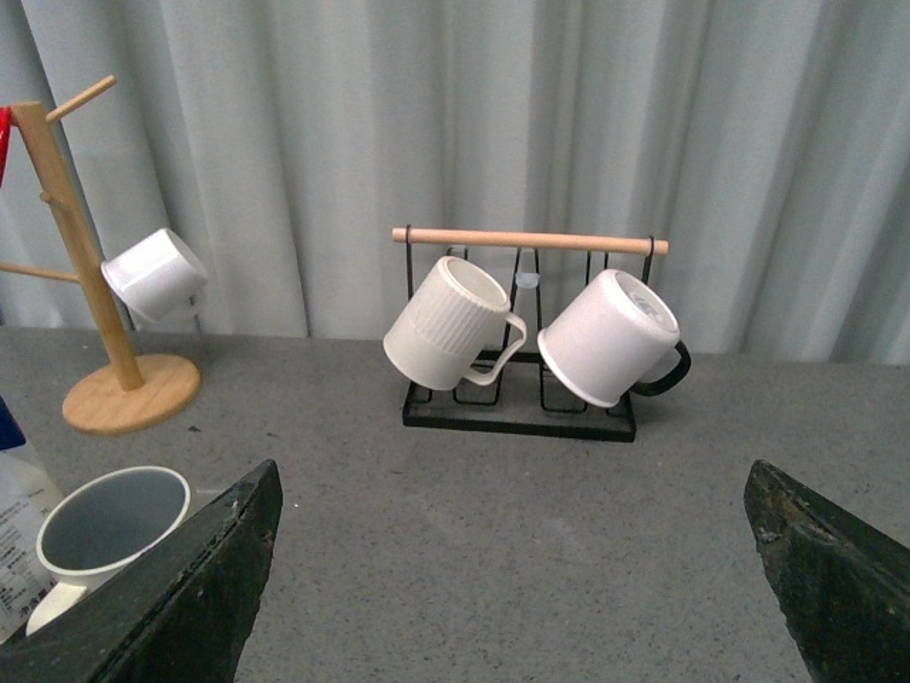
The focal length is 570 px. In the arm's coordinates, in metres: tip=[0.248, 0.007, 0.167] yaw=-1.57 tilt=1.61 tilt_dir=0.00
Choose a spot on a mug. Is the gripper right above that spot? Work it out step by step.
Mug: pixel (434, 342)
Where the gripper would land: below the picture
Error right in the picture: about -0.032 m
Error up in the picture: about 0.355 m
Picture right, in the arm's axes = (cos(yaw), sin(yaw)) = (cos(-1.57), sin(-1.57)) = (0.001, -1.000)
Picture up, in the arm's axes = (-sin(yaw), cos(yaw)) = (1.000, 0.001)
Move = error right * picture right + error up * picture up = -0.032 * (0.001, -1.000) + 0.355 * (1.000, 0.001) = (0.355, 0.032) m
Target = tip + move = (0.248, 0.007) + (0.355, 0.032) = (0.603, 0.039) m
Length of the move = sqrt(0.355^2 + 0.032^2) = 0.356 m
Lined up (within 0.02 m)? 0.356 >= 0.02, so no
